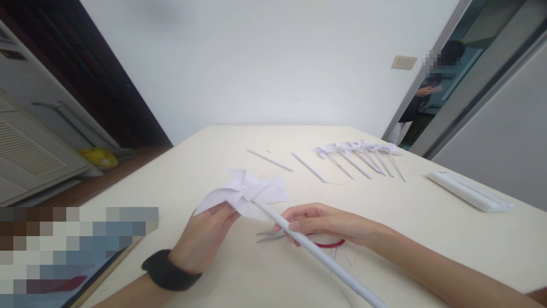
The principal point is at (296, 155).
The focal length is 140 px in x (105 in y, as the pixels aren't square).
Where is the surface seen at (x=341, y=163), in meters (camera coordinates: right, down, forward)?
(0.156, 0.038, 0.468)

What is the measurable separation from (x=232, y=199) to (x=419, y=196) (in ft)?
1.41

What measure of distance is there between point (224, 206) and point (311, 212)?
0.414 ft

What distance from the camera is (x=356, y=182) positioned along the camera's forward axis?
379mm

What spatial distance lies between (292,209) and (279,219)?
0.095 feet

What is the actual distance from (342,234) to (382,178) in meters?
0.31

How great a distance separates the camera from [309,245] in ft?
0.54

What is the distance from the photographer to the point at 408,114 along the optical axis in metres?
1.47

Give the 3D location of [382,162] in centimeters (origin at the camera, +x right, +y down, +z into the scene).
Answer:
(30.8, 3.7, 48.5)

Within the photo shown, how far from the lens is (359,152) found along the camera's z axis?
56.3cm

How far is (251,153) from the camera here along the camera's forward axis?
0.50 meters

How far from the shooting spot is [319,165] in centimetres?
44.9

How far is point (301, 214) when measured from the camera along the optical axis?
0.21 meters

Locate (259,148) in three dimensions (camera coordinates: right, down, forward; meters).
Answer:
(-0.146, -0.032, 0.545)

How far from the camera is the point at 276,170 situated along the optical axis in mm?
407

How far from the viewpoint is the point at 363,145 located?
1.941 ft

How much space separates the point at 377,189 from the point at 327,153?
23.3 cm
